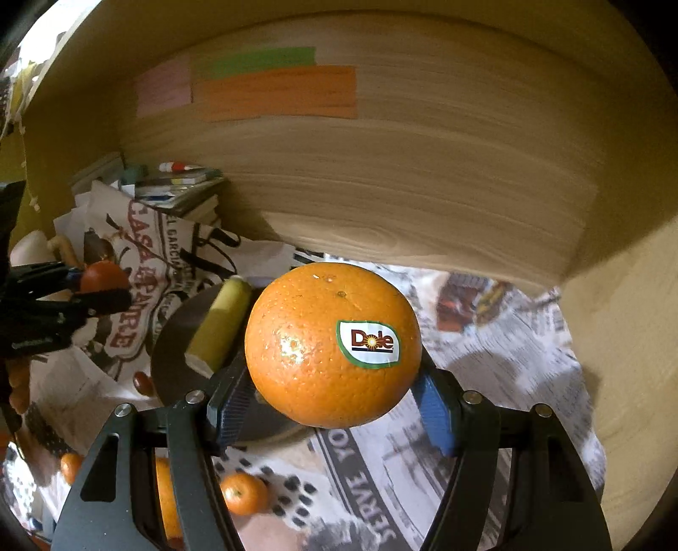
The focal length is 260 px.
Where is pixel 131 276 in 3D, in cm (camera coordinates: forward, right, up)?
(29.3, -28.5, 0.6)

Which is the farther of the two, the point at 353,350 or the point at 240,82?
the point at 240,82

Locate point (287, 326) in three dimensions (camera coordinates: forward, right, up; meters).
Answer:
(0.082, -0.014, -0.015)

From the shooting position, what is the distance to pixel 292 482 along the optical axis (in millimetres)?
150

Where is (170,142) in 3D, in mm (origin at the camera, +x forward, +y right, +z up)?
(318, -258, 221)

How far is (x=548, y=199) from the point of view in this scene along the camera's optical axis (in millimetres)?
215

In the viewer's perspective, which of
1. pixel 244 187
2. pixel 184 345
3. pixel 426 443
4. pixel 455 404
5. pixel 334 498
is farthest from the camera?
pixel 244 187

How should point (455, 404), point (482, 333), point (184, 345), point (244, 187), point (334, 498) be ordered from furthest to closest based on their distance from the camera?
1. point (244, 187)
2. point (482, 333)
3. point (184, 345)
4. point (334, 498)
5. point (455, 404)

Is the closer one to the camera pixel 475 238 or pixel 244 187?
pixel 475 238

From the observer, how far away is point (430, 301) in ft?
1.05

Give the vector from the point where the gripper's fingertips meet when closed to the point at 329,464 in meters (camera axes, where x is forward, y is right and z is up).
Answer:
(0.036, -0.003, -0.104)

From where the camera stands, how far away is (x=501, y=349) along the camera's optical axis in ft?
0.85

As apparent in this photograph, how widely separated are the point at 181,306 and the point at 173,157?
0.835 feet

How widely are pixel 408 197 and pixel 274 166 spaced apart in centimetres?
17.1

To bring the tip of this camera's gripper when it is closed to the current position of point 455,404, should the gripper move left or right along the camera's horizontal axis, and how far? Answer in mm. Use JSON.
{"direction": "right", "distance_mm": 39}

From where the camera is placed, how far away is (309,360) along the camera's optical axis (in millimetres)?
76

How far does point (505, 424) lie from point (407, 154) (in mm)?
266

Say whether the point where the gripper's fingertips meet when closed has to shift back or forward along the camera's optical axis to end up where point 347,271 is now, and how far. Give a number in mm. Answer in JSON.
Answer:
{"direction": "back", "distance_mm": 31}

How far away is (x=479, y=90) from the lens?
0.590 feet

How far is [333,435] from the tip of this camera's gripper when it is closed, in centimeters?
10.4

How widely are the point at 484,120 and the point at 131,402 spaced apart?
457 millimetres

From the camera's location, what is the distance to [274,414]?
0.19 meters

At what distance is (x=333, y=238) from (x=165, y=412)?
303mm

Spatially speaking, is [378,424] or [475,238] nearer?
[378,424]

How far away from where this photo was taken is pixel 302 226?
350mm

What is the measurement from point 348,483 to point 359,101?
13.84 inches

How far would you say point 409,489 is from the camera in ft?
0.48
